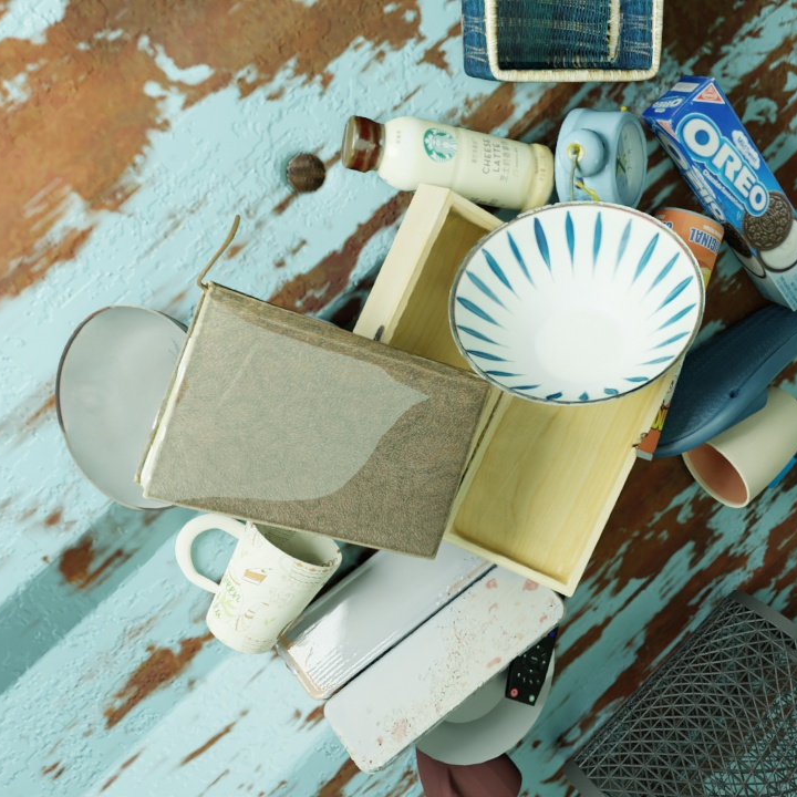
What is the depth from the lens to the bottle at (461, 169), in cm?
78.9
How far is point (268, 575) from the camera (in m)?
0.780
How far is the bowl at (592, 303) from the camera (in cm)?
72.7
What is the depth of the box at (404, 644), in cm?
86.4
